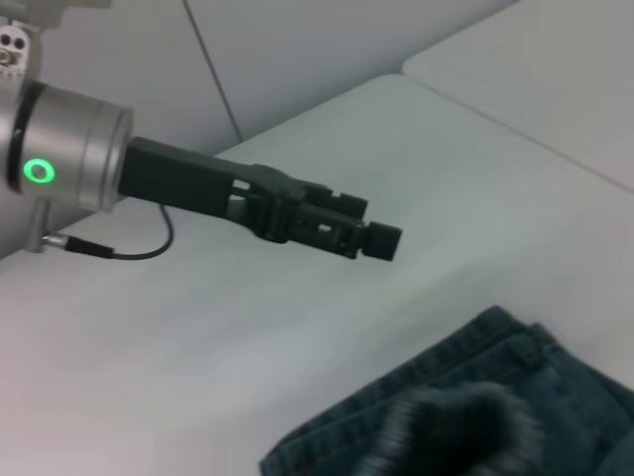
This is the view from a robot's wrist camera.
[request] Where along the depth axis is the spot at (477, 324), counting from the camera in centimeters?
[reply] 38.5
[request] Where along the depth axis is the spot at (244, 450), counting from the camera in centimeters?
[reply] 36.7
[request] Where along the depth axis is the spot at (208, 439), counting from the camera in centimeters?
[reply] 38.0
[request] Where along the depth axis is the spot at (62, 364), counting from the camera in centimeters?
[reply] 46.7
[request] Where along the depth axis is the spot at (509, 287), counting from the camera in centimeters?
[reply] 41.1
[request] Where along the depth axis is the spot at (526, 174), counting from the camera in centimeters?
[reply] 49.7
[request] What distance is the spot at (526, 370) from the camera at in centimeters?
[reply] 35.1
